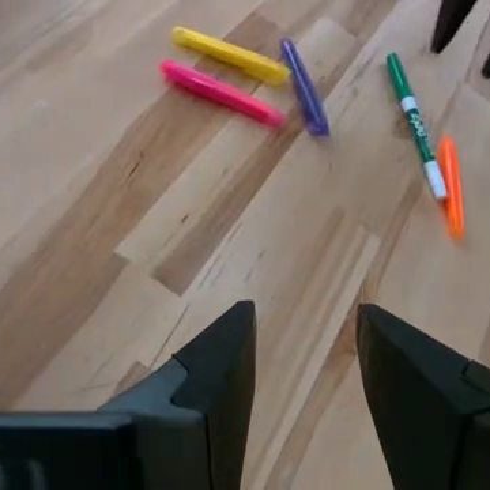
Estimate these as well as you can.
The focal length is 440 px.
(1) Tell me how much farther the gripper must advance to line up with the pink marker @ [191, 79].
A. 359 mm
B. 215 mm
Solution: B
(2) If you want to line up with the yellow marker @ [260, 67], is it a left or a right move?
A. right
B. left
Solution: B
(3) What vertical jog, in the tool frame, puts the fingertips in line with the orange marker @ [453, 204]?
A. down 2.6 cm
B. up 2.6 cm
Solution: A
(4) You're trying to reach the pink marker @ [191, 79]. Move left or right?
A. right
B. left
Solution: B
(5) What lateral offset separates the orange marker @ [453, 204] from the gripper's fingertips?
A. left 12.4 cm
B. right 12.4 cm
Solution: B
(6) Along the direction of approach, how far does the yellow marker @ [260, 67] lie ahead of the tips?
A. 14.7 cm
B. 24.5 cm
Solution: B
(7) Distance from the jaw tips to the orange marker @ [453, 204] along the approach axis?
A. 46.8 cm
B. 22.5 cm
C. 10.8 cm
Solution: B
